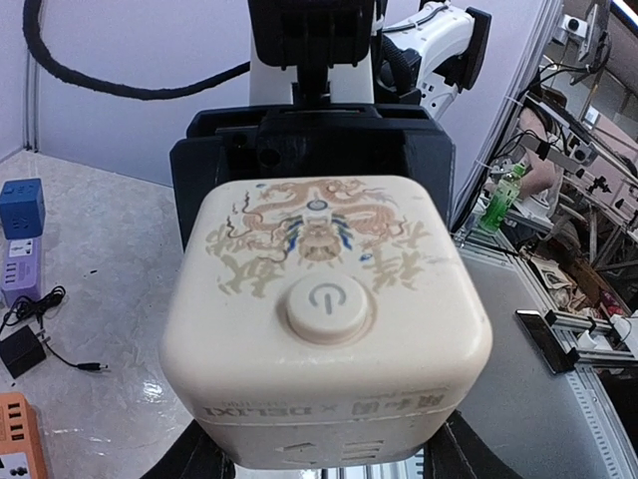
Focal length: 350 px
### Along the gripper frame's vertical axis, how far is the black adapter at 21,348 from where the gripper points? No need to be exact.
down 12 cm

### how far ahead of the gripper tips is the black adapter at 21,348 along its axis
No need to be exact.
12 cm

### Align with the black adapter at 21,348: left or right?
left

